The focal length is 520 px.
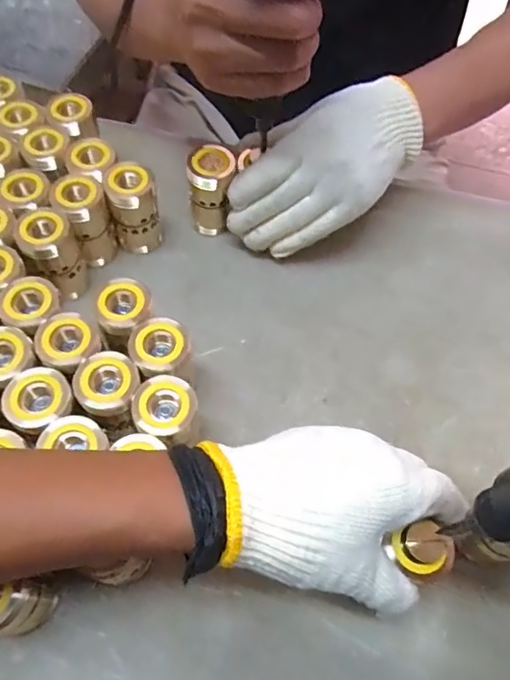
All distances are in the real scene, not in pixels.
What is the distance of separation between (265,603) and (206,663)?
5.0cm

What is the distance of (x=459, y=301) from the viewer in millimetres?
460

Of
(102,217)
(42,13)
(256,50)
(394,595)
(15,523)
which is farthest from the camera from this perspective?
(42,13)

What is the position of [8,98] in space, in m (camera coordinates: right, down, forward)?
(-0.221, -0.216, 0.463)

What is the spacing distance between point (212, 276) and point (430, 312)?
194mm

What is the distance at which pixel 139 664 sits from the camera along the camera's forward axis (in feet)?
1.043

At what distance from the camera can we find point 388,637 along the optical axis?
333 millimetres

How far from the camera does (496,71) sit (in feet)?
1.475

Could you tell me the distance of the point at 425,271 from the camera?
18.64 inches

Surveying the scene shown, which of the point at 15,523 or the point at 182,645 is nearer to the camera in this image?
the point at 15,523

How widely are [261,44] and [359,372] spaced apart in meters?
0.245

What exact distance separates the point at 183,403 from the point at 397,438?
17.5cm

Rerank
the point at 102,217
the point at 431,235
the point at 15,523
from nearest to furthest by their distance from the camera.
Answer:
the point at 15,523, the point at 102,217, the point at 431,235

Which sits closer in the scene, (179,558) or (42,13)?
(179,558)

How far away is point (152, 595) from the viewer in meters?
0.335

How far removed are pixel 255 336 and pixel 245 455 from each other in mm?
186

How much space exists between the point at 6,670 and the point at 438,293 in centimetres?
42.2

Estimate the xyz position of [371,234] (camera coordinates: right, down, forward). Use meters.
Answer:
(0.111, -0.101, 0.493)

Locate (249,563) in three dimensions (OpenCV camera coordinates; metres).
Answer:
(-0.002, 0.100, 0.231)

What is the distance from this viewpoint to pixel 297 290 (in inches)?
17.98

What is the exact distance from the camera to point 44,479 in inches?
8.21

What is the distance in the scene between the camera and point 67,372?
335mm

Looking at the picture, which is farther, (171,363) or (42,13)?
(42,13)
